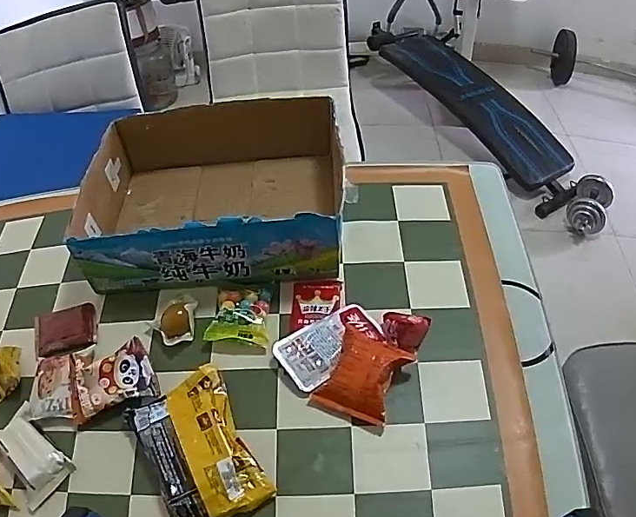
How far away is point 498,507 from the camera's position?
0.433m

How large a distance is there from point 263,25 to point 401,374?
1126 mm

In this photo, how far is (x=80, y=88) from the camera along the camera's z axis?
1263 mm

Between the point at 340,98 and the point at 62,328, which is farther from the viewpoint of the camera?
the point at 340,98

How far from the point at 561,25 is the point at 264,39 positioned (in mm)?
1693

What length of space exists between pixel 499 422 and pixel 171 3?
187.6 cm

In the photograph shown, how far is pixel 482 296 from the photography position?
58.8cm

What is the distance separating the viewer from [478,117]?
179.4 centimetres

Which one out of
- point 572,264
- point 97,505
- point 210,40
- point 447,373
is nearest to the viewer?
point 97,505

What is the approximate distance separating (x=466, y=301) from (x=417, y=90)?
1.796m

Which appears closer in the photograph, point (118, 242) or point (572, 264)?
point (118, 242)

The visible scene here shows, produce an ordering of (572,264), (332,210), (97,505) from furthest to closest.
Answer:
1. (572,264)
2. (332,210)
3. (97,505)

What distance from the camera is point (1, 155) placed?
1.112m

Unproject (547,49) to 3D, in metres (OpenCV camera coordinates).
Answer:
(1.121, -1.091, 2.383)

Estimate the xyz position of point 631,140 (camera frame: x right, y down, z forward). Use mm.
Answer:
(1349, -576, 2034)

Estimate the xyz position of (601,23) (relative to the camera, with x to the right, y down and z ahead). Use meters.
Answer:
(1.368, -1.233, 2.225)

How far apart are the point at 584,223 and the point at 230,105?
4.313 feet

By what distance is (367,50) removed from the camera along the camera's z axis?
7.732ft

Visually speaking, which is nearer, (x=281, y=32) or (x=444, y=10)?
(x=281, y=32)

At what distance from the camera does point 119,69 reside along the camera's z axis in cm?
124.3

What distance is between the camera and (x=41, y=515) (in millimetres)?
433

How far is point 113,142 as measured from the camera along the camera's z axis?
27.60 inches

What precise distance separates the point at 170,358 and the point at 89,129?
863 mm
